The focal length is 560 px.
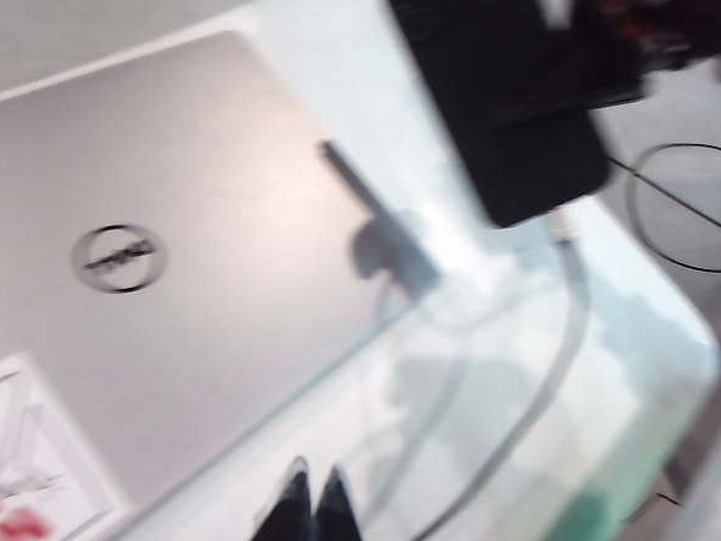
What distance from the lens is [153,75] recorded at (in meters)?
0.356

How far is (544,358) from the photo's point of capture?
0.393m

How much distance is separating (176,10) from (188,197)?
1150 mm

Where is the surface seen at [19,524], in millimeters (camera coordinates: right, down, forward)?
(-145, 108, 240)

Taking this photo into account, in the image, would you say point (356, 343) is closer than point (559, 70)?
No

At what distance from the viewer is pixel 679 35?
0.822ft

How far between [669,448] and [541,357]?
113 millimetres

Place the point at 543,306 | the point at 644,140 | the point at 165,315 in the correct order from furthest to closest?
1. the point at 644,140
2. the point at 543,306
3. the point at 165,315

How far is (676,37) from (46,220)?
320 mm

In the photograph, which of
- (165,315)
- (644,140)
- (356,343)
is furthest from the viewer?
(644,140)

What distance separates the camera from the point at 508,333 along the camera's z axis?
39.1cm

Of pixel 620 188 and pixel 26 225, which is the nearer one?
pixel 26 225

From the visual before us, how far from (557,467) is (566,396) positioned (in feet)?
0.164

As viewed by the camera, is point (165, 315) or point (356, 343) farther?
point (356, 343)

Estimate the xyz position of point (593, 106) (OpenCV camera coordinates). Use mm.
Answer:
(119, -84, 284)

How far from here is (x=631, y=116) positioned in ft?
5.095

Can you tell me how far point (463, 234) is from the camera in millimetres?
415

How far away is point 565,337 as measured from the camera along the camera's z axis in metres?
0.407

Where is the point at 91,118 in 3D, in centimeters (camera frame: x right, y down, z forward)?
(-15.6, -8.8, 32.8)

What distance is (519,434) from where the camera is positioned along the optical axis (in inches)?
14.19

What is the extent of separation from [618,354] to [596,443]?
2.94 inches

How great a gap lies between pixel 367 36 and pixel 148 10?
100.1 centimetres

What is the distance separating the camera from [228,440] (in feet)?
0.927
